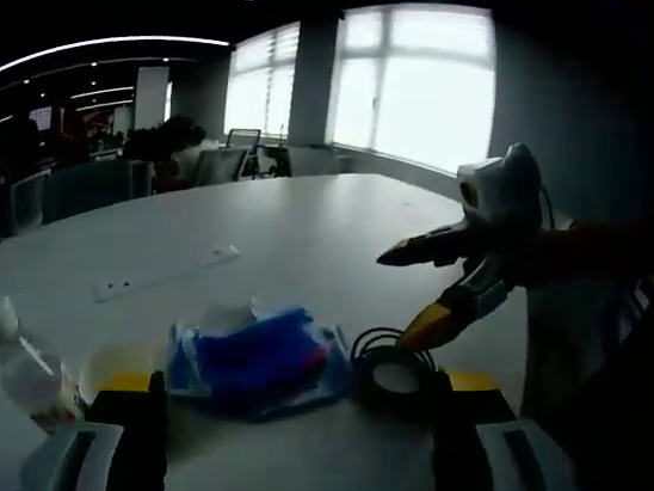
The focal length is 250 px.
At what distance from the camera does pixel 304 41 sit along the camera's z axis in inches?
95.78

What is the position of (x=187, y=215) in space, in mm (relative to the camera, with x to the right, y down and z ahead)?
(-377, -84, 616)

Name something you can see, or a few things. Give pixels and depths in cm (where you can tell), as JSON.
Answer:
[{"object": "paper cup", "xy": [115, 369]}, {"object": "white table", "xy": [300, 227], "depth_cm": 60.3}, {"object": "blue tissue pack", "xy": [254, 357], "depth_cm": 25.3}, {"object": "flat white power strip", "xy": [170, 274], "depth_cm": 38.8}, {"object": "black cable coil", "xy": [394, 364]}, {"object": "clear water bottle", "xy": [25, 364]}]

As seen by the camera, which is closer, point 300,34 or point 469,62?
point 469,62

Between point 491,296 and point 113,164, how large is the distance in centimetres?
126.5

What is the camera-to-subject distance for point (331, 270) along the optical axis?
453 millimetres

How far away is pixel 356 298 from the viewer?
39.2 cm

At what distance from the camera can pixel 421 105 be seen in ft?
6.521

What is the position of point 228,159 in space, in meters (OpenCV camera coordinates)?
(-0.558, -0.496, 1.320)

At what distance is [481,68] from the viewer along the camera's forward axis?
4.795 feet

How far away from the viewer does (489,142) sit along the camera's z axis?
5.446ft

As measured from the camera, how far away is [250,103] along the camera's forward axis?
3.505 metres

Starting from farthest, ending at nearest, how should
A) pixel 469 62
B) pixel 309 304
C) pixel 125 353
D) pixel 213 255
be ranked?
pixel 469 62, pixel 213 255, pixel 309 304, pixel 125 353

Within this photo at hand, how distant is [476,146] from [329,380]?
7.319 ft

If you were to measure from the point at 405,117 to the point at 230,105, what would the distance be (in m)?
3.282

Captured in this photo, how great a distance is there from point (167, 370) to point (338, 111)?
9.724 ft

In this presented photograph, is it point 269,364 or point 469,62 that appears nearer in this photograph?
point 269,364

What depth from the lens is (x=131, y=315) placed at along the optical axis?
28.5 centimetres
